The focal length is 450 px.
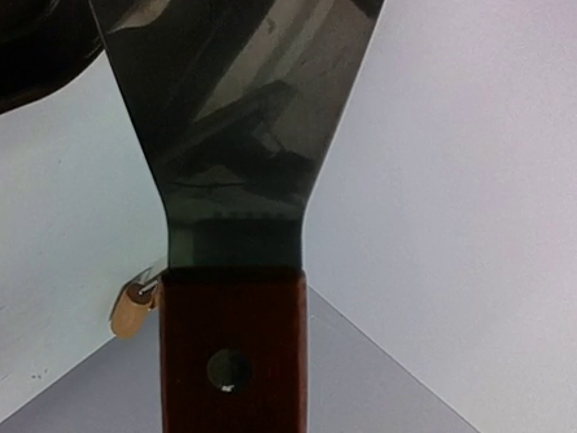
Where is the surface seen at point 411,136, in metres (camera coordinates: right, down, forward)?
(0.159, -0.103, 0.554)

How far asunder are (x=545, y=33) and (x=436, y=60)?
5.44 inches

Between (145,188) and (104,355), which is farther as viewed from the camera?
(104,355)

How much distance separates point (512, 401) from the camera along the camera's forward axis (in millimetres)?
616

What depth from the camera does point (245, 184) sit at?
6.9 cm

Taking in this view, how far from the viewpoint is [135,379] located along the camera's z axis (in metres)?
0.48

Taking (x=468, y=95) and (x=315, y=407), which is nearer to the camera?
(x=468, y=95)

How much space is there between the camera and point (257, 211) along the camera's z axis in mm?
73

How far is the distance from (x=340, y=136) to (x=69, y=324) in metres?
0.42

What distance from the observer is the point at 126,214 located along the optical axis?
31.1 centimetres

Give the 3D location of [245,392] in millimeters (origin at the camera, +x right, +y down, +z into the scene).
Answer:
(-6, 28, 66)

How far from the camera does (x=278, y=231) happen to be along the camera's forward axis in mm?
74

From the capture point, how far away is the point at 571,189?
0.47 m

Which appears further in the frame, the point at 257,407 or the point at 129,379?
the point at 129,379

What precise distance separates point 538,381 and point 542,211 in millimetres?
273

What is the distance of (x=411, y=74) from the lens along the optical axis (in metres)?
0.52

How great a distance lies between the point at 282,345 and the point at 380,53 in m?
0.53

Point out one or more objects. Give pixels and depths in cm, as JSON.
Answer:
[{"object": "spatula", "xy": [232, 106], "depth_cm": 6.1}]
